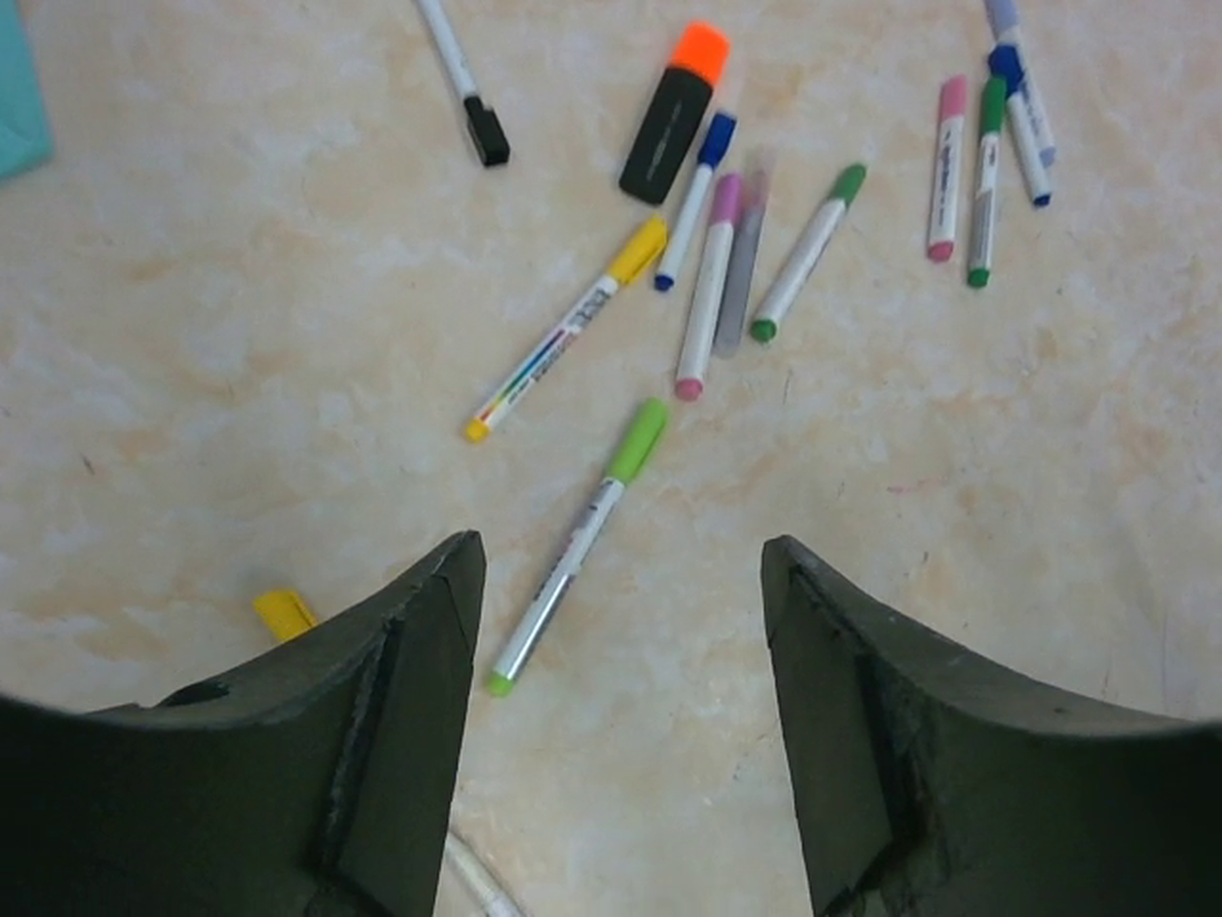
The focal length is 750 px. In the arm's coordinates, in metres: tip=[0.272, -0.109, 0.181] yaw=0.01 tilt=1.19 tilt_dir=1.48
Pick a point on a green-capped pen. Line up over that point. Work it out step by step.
Green-capped pen: at (573, 554)
Spot straight below the gripper: (535, 626)
Error right in the image ≈ 0.014 m
Error up in the image ≈ 0.029 m
Image right, in the arm's axes = (cos(yaw), sin(yaw)) = (cos(0.01), sin(0.01)) = (1.000, 0.010)
Image up, in the arm's axes = (-sin(yaw), cos(yaw)) = (-0.010, 1.000)
Move = error right * image right + error up * image up = 0.014 * (1.000, 0.010) + 0.029 * (-0.010, 1.000) = (0.014, 0.029) m
Goal = tip + move = (0.272, -0.109) + (0.014, 0.029) = (0.286, -0.080) m
Distance to move = sqrt(0.014^2 + 0.029^2) = 0.032 m
Already lined up (within 0.02 m)? 0.032 >= 0.02, so no
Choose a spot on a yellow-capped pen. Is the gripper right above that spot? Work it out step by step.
Yellow-capped pen: at (564, 329)
Spot straight below the gripper: (535, 626)
Error right in the image ≈ 0.007 m
Error up in the image ≈ 0.128 m
Image right, in the arm's axes = (cos(yaw), sin(yaw)) = (cos(0.01), sin(0.01)) = (1.000, 0.010)
Image up, in the arm's axes = (-sin(yaw), cos(yaw)) = (-0.010, 1.000)
Move = error right * image right + error up * image up = 0.007 * (1.000, 0.010) + 0.128 * (-0.010, 1.000) = (0.006, 0.128) m
Goal = tip + move = (0.272, -0.109) + (0.006, 0.128) = (0.278, 0.019) m
Distance to move = sqrt(0.006^2 + 0.128^2) = 0.128 m
Lined up (within 0.02 m)? 0.128 >= 0.02, so no
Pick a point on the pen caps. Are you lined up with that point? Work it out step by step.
Pen caps: at (636, 442)
Spot straight below the gripper: (535, 626)
Error right in the image ≈ 0.041 m
Error up in the image ≈ 0.079 m
Image right, in the arm's axes = (cos(yaw), sin(yaw)) = (cos(0.01), sin(0.01)) = (1.000, 0.010)
Image up, in the arm's axes = (-sin(yaw), cos(yaw)) = (-0.010, 1.000)
Move = error right * image right + error up * image up = 0.041 * (1.000, 0.010) + 0.079 * (-0.010, 1.000) = (0.040, 0.079) m
Goal = tip + move = (0.272, -0.109) + (0.040, 0.079) = (0.312, -0.030) m
Distance to move = sqrt(0.040^2 + 0.079^2) = 0.089 m
Lined up (within 0.02 m)? 0.089 >= 0.02, so no
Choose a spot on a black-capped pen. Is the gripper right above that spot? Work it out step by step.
Black-capped pen: at (464, 86)
Spot straight below the gripper: (535, 626)
Error right in the image ≈ -0.045 m
Error up in the image ≈ 0.245 m
Image right, in the arm's axes = (cos(yaw), sin(yaw)) = (cos(0.01), sin(0.01)) = (1.000, 0.010)
Image up, in the arm's axes = (-sin(yaw), cos(yaw)) = (-0.010, 1.000)
Move = error right * image right + error up * image up = -0.045 * (1.000, 0.010) + 0.245 * (-0.010, 1.000) = (-0.047, 0.245) m
Goal = tip + move = (0.272, -0.109) + (-0.047, 0.245) = (0.225, 0.136) m
Distance to move = sqrt((-0.047)^2 + 0.245^2) = 0.249 m
Lined up (within 0.02 m)? 0.249 >= 0.02, so no
